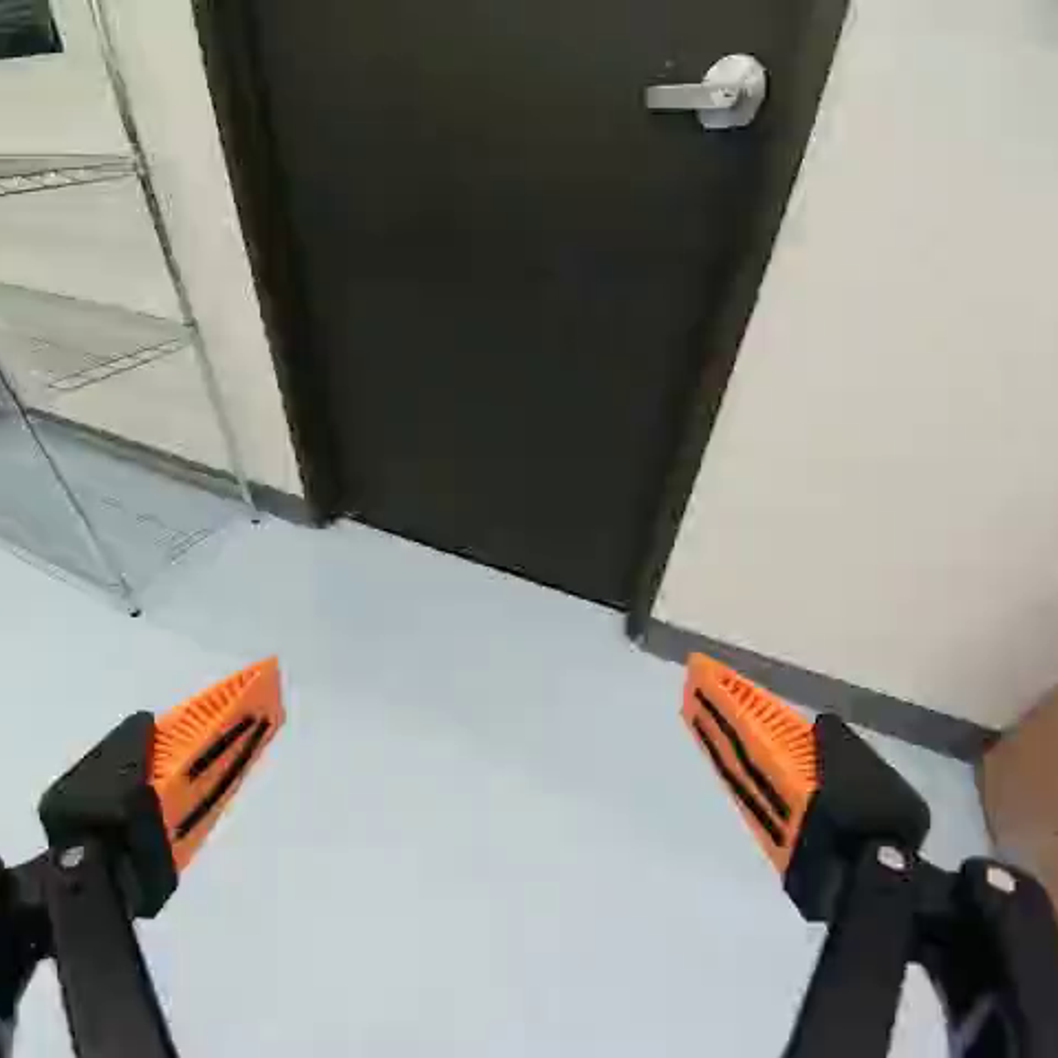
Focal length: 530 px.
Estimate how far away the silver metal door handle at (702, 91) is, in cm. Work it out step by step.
True size: about 15.2 cm
Edges: (646, 91), (765, 91)
Size in the image = 765 - 646 = 119 px
Distance from the camera = focal length * true size / size in the image = 530 * 15.2 / 119 = 67.7 cm
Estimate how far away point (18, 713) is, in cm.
103.9
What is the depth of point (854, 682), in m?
1.06
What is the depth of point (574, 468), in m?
1.14
